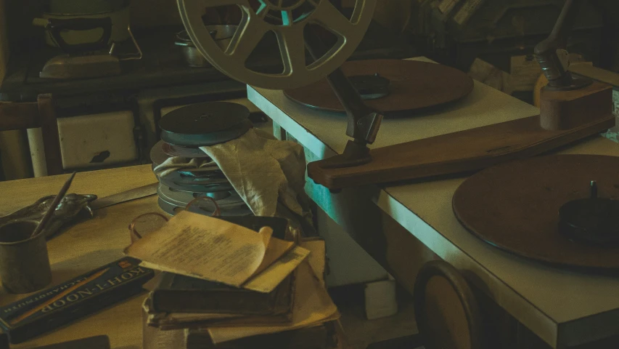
(1) What does the round metal lid at column 207, row 136 measure lengthwise?
A) 0.6 feet
B) 1.2 feet
C) 0.1 feet
D) 0.3 feet
Solution: A
